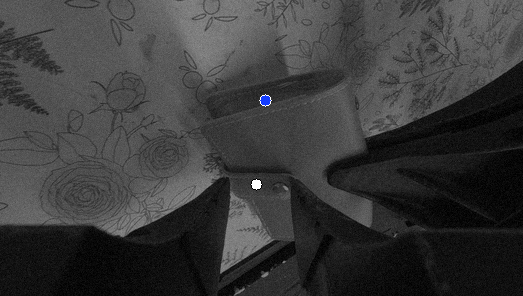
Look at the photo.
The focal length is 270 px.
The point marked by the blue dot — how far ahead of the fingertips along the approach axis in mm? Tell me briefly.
About 20 millimeters along the axis.
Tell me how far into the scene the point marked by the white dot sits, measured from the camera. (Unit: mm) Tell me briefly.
150 millimeters.
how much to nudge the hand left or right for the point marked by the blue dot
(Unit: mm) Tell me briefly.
Probably 3 millimeters right.
